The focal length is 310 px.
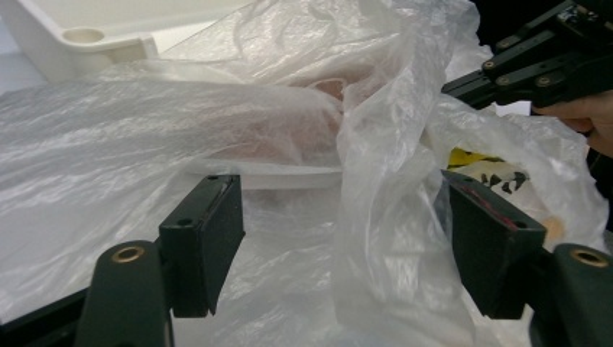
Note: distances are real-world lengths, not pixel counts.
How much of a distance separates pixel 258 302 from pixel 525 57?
0.234m

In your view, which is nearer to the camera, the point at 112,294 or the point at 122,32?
the point at 112,294

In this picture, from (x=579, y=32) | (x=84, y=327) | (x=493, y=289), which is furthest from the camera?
(x=579, y=32)

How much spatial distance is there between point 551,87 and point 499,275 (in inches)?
6.98

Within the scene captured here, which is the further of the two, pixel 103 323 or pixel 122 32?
pixel 122 32

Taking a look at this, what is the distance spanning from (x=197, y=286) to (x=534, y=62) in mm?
256

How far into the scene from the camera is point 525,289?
2.66 inches

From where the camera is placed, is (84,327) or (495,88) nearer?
(84,327)

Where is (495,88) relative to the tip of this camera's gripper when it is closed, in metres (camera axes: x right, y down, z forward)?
(0.119, -0.065, 0.099)

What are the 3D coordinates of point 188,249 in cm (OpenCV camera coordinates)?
(-2.6, 1.7, 6.9)

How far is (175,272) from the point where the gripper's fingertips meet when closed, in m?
0.061

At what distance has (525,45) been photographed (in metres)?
0.217

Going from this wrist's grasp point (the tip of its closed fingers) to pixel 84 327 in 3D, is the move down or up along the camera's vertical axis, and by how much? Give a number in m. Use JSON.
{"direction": "down", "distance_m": 0.017}

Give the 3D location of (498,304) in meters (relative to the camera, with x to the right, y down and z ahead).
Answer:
(0.043, 0.029, 0.070)

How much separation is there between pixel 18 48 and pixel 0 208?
0.184 meters

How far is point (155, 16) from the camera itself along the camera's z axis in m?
0.329

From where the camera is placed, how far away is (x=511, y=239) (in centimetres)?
6.7

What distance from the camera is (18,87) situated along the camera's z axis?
0.221 m

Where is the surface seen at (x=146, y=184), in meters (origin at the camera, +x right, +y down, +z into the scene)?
(-0.084, 0.006, 0.165)

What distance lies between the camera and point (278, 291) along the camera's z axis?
16.1 centimetres

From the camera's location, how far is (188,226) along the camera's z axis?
0.227 ft

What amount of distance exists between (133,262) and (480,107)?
23.5 centimetres

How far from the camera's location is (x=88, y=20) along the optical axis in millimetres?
287

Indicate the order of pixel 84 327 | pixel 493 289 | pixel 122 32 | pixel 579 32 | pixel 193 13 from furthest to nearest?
pixel 193 13 → pixel 122 32 → pixel 579 32 → pixel 493 289 → pixel 84 327

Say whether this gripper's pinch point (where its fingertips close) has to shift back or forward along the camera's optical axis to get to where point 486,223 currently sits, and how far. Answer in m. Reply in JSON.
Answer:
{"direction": "back", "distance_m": 0.039}

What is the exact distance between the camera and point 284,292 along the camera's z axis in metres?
0.161

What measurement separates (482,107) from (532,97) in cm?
3.1
